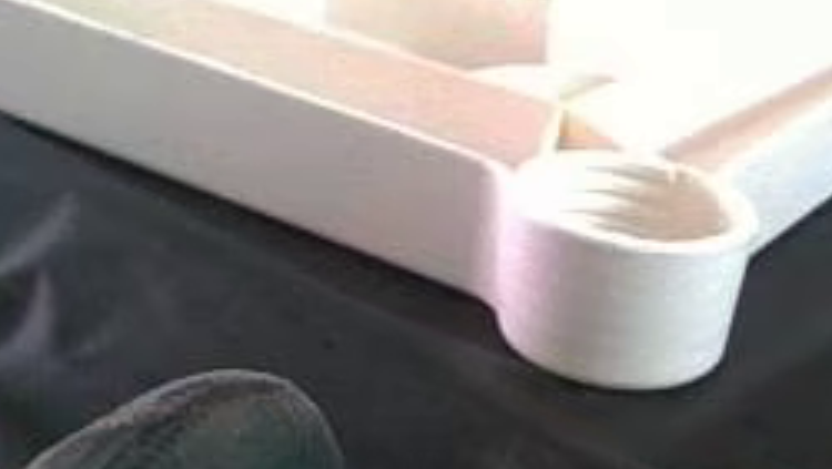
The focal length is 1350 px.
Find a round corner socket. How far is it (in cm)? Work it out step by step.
Location: (624, 247)
Opposite edges: (498, 240), (736, 299)
Apparent span = √((736 − 498)² + (299 − 240)²) = 245 px
Actual span ≈ 4.8 cm
Depth = focal length × actual span / apparent span = 1350 × 4.8 / 245 = 26.4 cm
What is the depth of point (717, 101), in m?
0.328
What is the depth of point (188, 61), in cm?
31.0
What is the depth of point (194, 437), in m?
0.082
